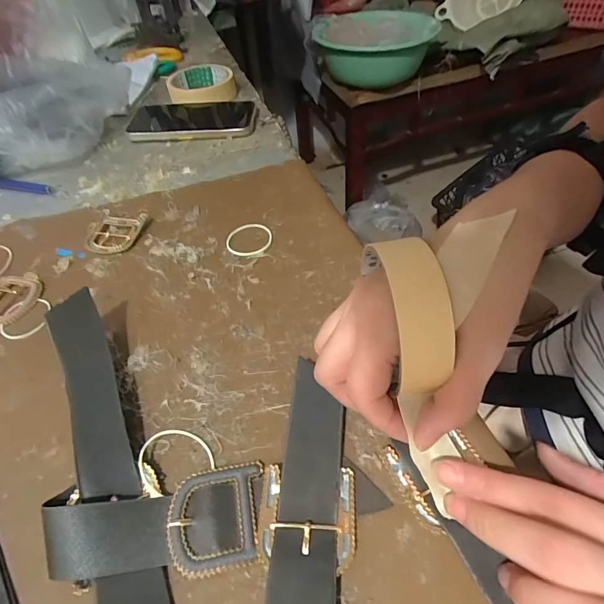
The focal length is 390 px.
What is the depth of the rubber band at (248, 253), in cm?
34.1
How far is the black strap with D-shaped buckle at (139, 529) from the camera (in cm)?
19.2
